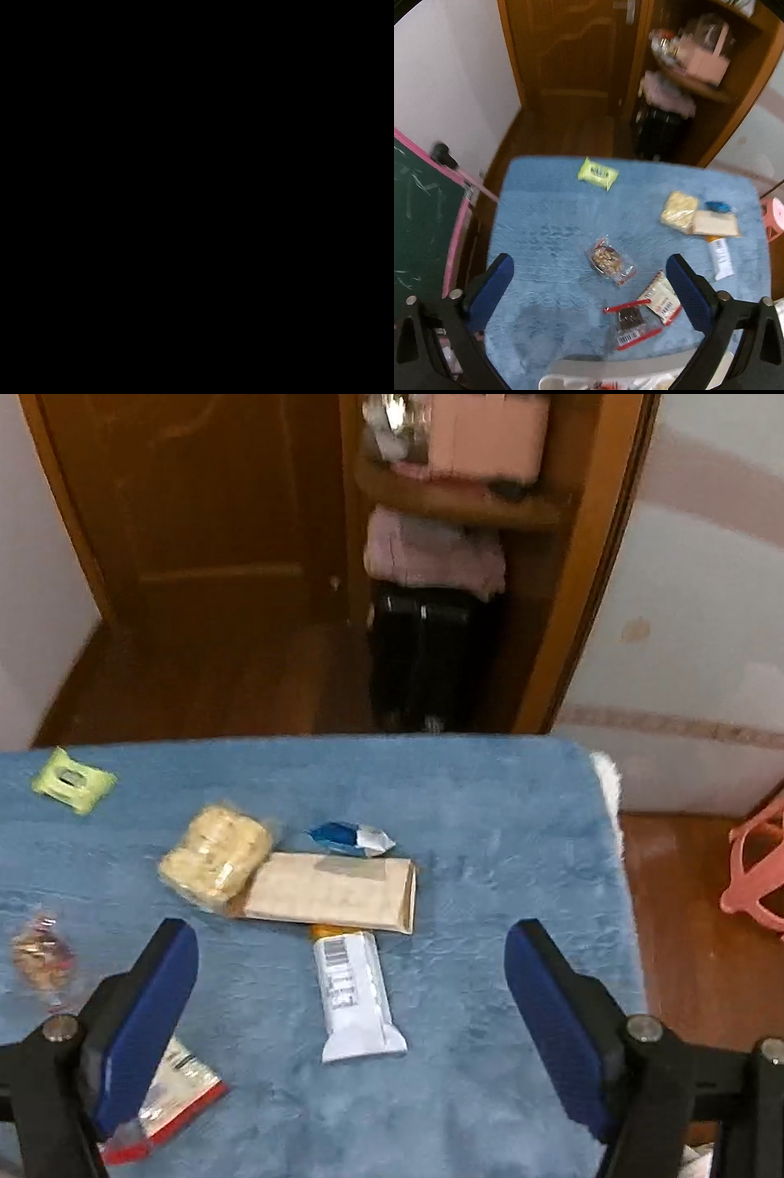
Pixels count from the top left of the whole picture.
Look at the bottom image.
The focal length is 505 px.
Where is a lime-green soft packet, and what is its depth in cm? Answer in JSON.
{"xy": [72, 782], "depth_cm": 41.3}
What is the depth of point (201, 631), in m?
1.550
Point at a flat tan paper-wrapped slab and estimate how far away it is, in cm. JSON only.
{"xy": [334, 895], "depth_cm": 33.4}
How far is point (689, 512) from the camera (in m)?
0.489
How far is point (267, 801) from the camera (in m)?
0.411
